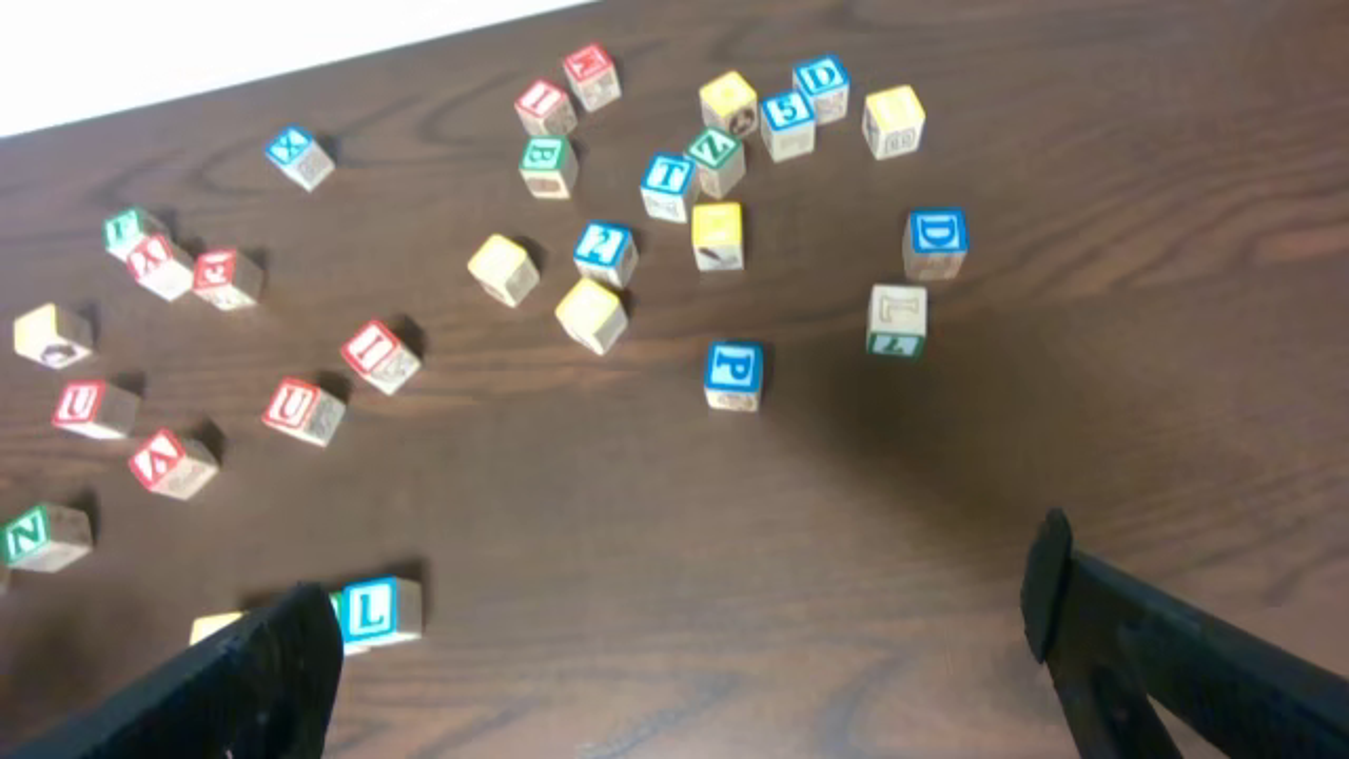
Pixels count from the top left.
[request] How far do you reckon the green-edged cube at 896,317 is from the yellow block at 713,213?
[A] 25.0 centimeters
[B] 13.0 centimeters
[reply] B
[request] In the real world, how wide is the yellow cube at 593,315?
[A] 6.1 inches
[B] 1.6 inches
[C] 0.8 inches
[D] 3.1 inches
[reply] B
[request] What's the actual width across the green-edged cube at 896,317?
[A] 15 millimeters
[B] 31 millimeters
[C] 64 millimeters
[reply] B
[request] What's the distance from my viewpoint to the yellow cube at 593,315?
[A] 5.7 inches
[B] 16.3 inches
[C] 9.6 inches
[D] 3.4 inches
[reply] B
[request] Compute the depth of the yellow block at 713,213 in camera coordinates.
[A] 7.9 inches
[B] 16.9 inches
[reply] B
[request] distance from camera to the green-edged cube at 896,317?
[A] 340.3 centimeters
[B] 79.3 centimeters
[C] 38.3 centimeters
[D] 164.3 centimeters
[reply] C
